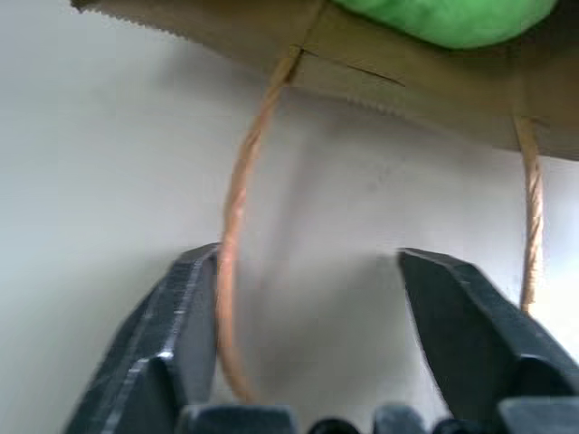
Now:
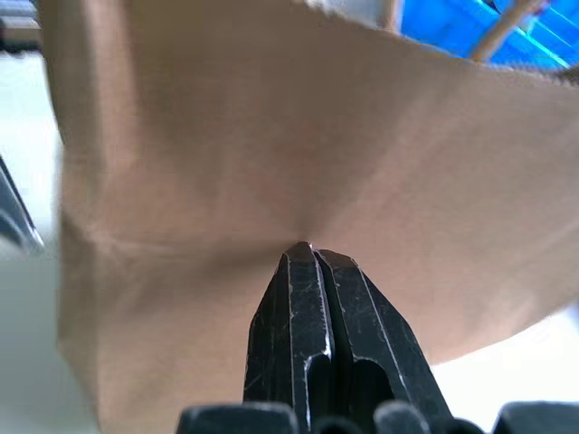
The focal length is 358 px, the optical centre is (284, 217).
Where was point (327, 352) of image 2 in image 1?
on the gripper
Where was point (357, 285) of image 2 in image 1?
on the gripper
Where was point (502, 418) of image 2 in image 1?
on the gripper
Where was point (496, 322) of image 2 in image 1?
out of view
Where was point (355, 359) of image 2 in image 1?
on the gripper
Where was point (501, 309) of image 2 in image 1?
out of view
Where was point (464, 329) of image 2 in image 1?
out of view
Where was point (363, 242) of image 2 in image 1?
out of view
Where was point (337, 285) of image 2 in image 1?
on the gripper
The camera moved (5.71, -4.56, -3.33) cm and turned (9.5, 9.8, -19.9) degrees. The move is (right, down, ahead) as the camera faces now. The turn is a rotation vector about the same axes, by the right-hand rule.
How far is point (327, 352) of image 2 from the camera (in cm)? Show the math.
Same point in image 1: it moves with the camera, so can't triangulate
Estimated depth ≈ 5.9 cm
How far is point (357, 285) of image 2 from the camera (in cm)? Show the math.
Same point in image 1: it moves with the camera, so can't triangulate
Estimated depth ≈ 7.2 cm
